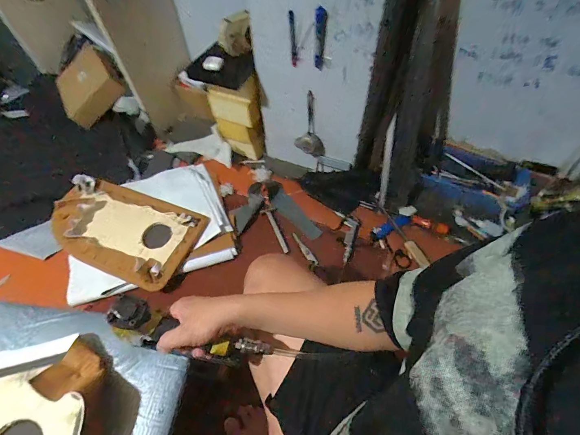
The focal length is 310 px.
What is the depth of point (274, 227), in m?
0.927
